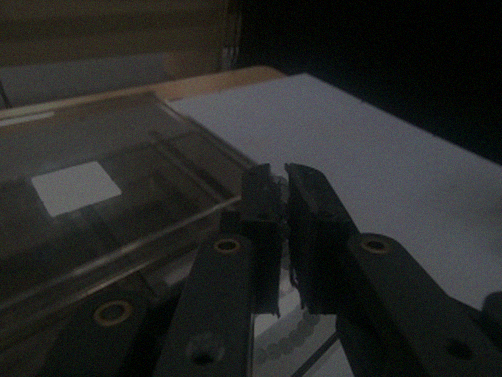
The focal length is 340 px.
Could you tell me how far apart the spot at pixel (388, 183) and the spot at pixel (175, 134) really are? Best guess: 25.2cm.
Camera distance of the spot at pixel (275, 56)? Close to 133.8cm.
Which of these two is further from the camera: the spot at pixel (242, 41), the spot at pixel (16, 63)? the spot at pixel (242, 41)
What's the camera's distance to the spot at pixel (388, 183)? The depth is 36.6cm.
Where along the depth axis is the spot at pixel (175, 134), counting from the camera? It's 20.5cm away.
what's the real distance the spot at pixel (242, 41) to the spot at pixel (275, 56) roughly 23.4cm
